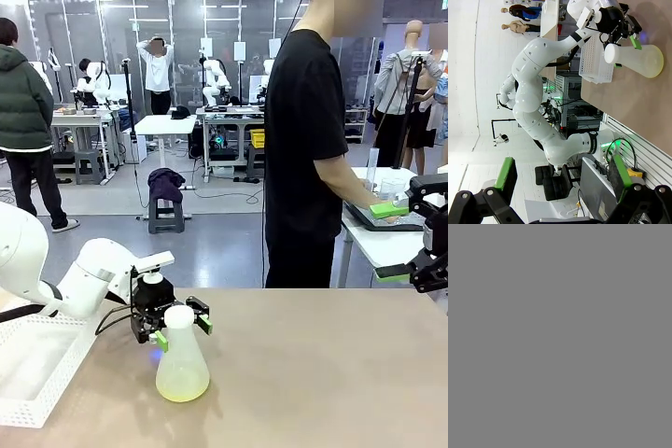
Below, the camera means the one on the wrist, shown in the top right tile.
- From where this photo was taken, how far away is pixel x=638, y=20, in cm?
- 49 cm
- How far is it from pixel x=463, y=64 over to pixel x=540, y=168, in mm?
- 3459 mm
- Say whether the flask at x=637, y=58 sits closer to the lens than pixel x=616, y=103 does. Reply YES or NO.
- YES
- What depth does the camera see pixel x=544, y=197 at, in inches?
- 111 in
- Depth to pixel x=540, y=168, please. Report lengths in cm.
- 331 cm
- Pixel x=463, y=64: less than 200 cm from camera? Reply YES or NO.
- NO
